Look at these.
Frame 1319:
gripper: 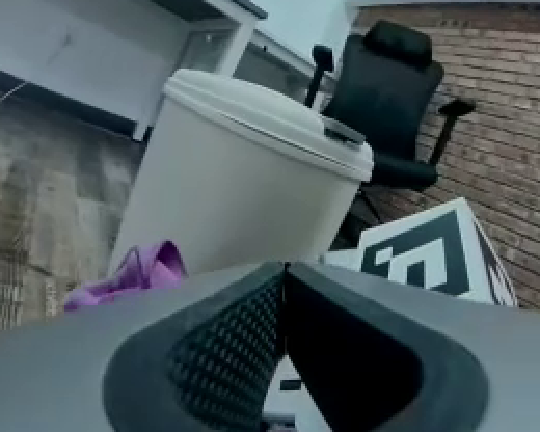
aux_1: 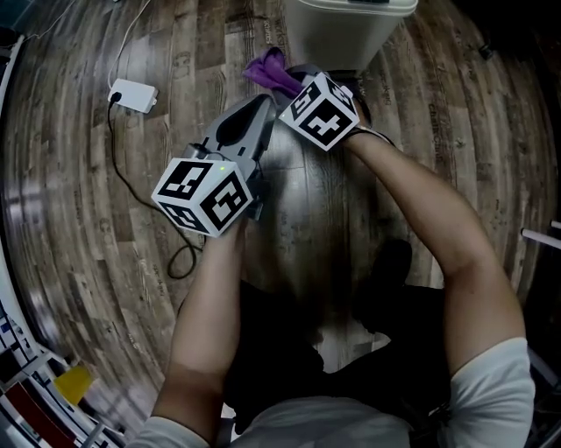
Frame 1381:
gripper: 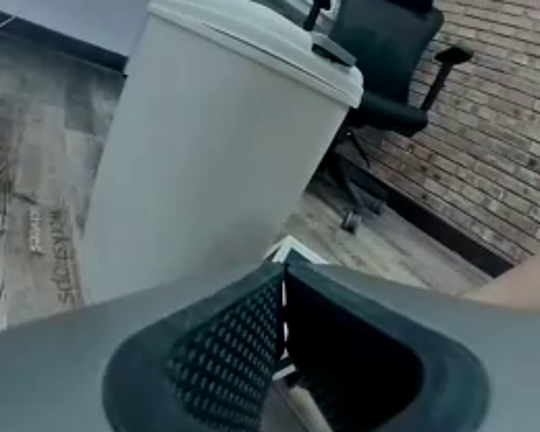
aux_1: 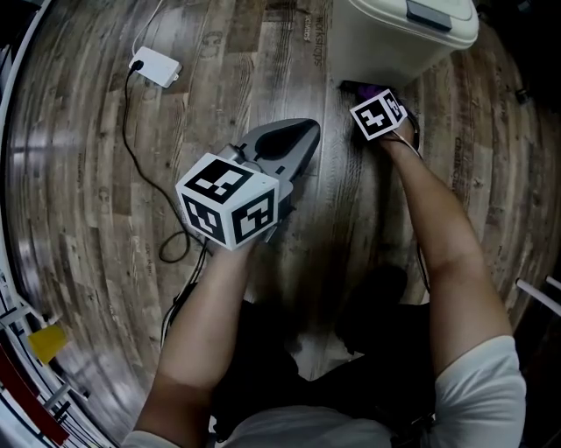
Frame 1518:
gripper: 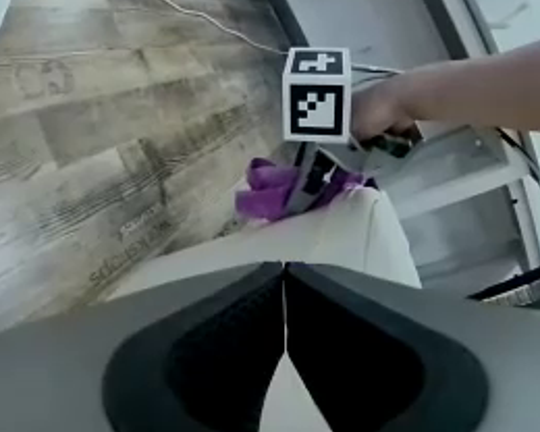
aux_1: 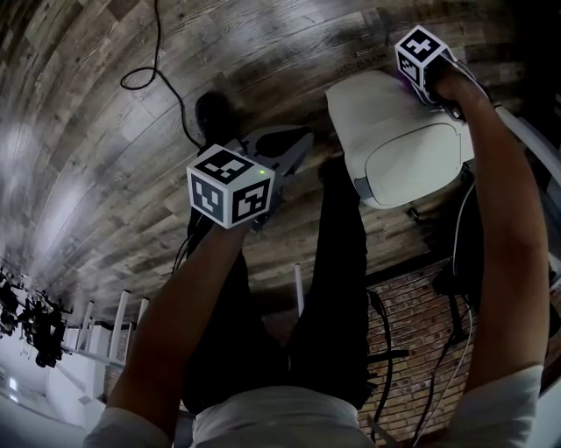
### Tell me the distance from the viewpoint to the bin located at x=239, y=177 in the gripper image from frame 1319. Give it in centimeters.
Around 27.2 centimeters.

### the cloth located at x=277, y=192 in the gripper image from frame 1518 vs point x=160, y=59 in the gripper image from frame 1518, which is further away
That would be point x=160, y=59 in the gripper image from frame 1518.

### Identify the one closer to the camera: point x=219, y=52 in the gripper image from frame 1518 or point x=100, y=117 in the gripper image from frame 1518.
Point x=100, y=117 in the gripper image from frame 1518 is closer to the camera.

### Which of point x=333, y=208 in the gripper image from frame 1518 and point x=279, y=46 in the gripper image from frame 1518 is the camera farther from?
The farther one is point x=279, y=46 in the gripper image from frame 1518.

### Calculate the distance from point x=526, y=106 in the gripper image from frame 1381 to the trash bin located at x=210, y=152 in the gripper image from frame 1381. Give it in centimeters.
It comes to 142.1 centimeters.

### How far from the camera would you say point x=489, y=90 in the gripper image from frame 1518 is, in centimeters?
That's 23.1 centimeters.

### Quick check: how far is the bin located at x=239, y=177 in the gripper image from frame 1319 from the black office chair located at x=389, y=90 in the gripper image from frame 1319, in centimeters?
~133.2 centimeters

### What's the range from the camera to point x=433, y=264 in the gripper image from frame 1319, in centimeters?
Around 12.0 centimeters.

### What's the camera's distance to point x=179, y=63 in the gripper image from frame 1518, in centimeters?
It's roughly 72.9 centimeters from the lens.

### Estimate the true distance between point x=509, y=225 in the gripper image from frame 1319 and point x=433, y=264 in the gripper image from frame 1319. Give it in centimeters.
roughly 140.6 centimeters

